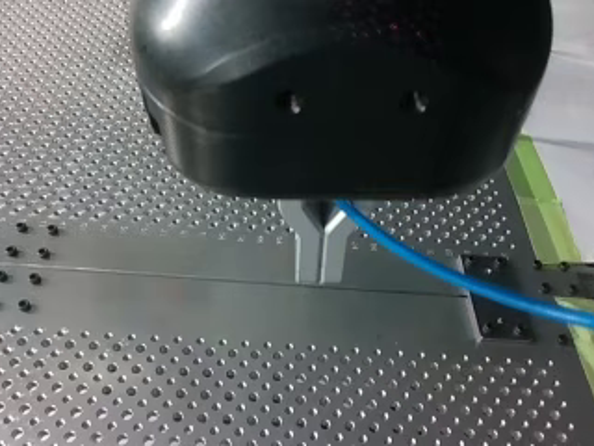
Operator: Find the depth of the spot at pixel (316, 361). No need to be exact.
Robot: approximately 20 in
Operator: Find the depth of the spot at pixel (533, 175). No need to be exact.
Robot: approximately 28 in
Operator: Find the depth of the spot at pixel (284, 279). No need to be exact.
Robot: approximately 22 in
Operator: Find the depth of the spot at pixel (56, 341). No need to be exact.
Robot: approximately 19 in
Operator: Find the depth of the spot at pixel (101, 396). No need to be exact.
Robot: approximately 18 in
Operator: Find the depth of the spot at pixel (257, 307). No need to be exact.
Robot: approximately 21 in
